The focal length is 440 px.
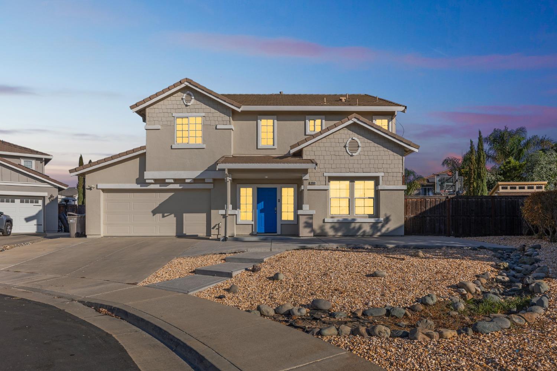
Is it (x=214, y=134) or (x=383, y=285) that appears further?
(x=214, y=134)

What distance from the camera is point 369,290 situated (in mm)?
8625

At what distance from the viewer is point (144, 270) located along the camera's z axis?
39.7 feet

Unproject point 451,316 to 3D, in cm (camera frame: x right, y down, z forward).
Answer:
(288, 219, 736)

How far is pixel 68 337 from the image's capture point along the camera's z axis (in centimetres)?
670

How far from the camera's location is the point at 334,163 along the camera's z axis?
18875 mm

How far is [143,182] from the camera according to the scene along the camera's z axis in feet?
64.6

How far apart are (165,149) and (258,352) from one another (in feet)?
49.4

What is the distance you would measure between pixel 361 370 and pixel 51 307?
6618mm

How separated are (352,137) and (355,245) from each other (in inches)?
234

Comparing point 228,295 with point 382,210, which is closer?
point 228,295

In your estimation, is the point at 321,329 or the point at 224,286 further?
the point at 224,286

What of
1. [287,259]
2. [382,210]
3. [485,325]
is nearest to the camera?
[485,325]

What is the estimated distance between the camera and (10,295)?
988cm

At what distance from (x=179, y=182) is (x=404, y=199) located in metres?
10.0

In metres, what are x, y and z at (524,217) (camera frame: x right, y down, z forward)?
(9.81, 1.26, 17.64)

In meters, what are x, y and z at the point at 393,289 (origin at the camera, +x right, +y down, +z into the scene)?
(2.26, 2.04, 8.72)

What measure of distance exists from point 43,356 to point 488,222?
1910 centimetres

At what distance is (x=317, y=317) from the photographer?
739 centimetres

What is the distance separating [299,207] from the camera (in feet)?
62.9

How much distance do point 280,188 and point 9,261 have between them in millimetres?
10545

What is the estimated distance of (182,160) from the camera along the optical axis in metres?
19.5

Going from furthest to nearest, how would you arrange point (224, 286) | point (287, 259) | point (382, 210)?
point (382, 210), point (287, 259), point (224, 286)
